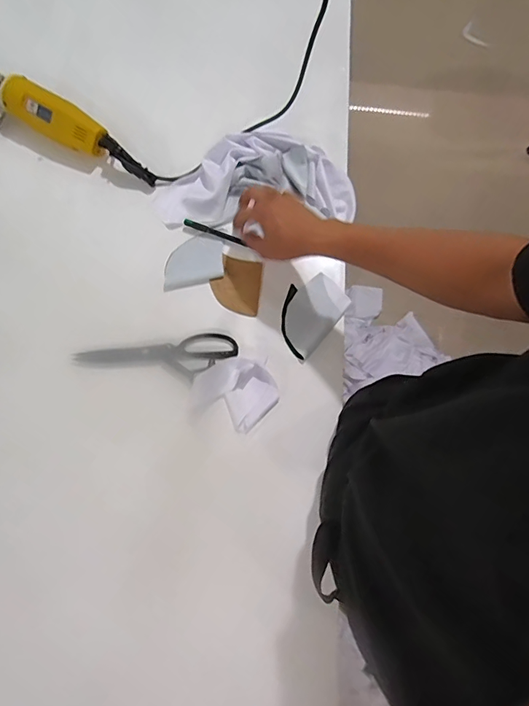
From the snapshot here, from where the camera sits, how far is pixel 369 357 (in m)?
1.392

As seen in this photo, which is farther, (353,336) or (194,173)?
(353,336)

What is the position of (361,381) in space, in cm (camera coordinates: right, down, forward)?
(30.8, 8.9, 136.4)

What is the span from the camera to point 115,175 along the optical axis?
701 millimetres

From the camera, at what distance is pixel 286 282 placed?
653mm

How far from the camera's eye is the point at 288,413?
587 millimetres

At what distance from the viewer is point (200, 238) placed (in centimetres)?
66.5

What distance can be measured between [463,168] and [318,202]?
5.250ft

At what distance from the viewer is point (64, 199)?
69.1cm

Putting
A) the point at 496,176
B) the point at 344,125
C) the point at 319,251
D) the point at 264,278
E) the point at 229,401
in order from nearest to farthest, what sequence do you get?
the point at 319,251, the point at 229,401, the point at 264,278, the point at 344,125, the point at 496,176

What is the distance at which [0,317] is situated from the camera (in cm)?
62.8

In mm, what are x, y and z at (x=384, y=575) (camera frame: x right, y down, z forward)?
(82, 152, 295)

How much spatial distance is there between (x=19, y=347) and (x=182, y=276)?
9.96 inches

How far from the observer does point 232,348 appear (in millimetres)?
612

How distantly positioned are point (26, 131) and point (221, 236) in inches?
15.01

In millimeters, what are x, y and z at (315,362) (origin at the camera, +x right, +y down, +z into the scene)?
(73, 13, 615)

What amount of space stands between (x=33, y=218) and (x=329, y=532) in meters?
0.634

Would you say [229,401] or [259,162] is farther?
[259,162]

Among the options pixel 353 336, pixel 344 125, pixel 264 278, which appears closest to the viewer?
pixel 264 278

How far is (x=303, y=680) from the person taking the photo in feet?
1.619

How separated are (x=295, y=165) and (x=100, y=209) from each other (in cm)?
31.8

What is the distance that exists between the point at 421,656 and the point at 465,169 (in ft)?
6.925

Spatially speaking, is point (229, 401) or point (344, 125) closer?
point (229, 401)
